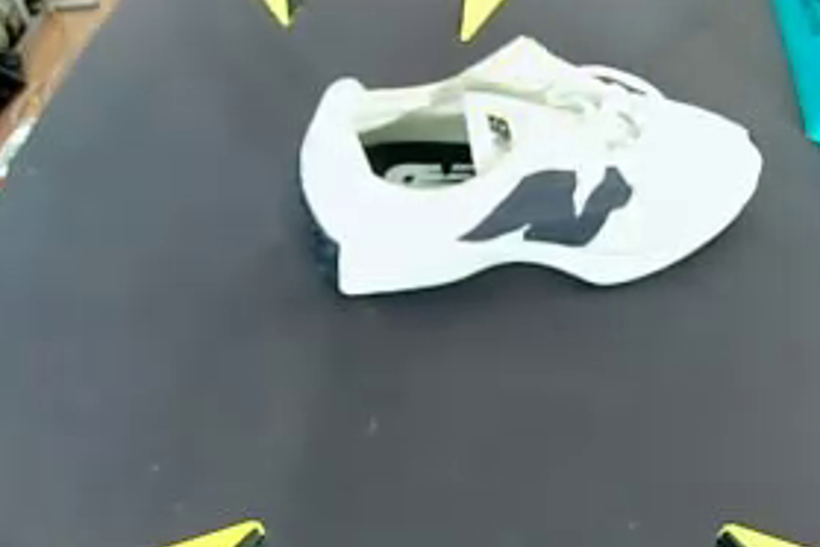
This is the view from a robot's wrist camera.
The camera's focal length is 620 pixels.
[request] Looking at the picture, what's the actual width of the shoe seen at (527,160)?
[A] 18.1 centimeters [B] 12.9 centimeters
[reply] B
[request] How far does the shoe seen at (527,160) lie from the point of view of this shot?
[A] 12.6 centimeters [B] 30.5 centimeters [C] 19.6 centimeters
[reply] B
